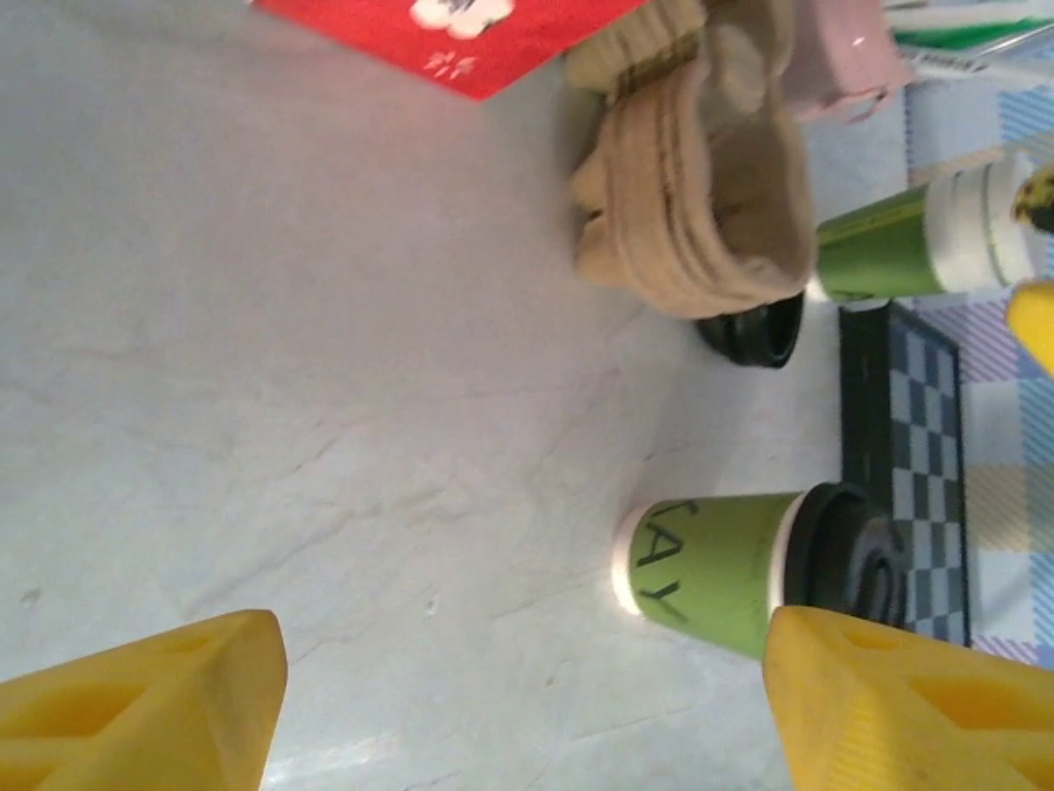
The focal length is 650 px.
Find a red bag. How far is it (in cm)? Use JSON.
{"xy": [473, 48], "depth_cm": 25.8}
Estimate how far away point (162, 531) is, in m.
0.204
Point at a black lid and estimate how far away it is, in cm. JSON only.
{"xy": [847, 564], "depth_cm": 25.5}
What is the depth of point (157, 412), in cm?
20.6
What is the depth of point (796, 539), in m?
0.261
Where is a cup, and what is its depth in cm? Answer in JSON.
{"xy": [704, 567], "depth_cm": 29.1}
